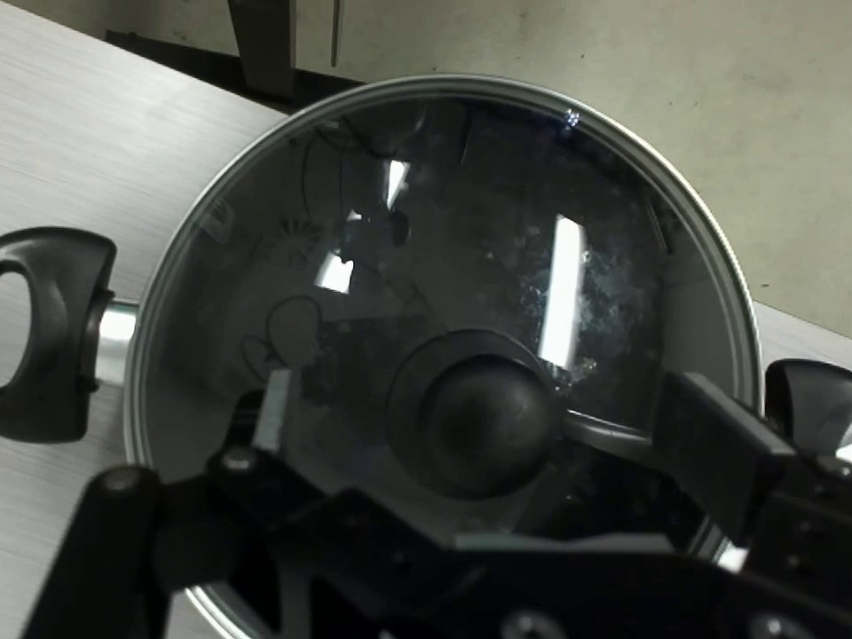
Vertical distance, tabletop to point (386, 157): 4.1 inches
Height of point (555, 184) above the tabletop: 4.3 inches
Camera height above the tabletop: 13.9 inches
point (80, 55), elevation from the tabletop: 0.0 inches
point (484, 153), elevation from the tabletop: 4.2 inches
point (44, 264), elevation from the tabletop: 3.9 inches
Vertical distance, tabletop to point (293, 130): 4.2 inches
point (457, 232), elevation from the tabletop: 4.4 inches
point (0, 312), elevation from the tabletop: 0.0 inches
